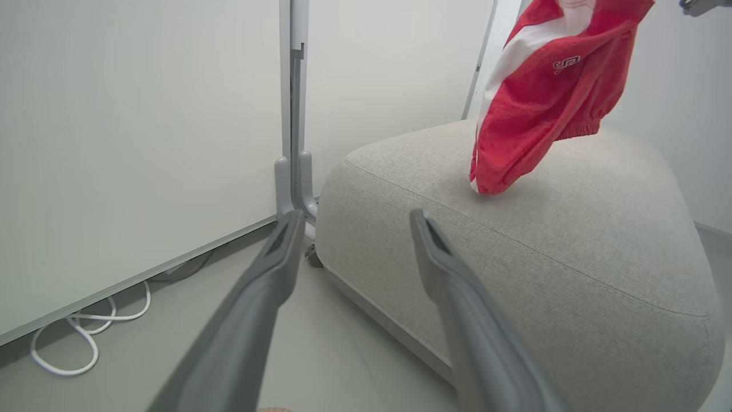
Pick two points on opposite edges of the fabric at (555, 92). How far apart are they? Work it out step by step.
Real span ≈ 13.9 cm
Edge pixels: (494, 71), (609, 111)
Span in the image = sqrt((609 - 494)^2 + (111 - 71)^2) = 122 px
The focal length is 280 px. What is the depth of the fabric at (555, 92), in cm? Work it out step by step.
Depth = focal length * real span / span in the image = 280 * 13.9 / 122 = 31.9 cm
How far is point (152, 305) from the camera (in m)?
0.563
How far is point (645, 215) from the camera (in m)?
0.356
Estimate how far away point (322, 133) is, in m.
0.778
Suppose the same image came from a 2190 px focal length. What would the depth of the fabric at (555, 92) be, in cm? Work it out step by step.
Depth = focal length * real span / span in the image = 2190 * 13.9 / 122 = 249.5 cm
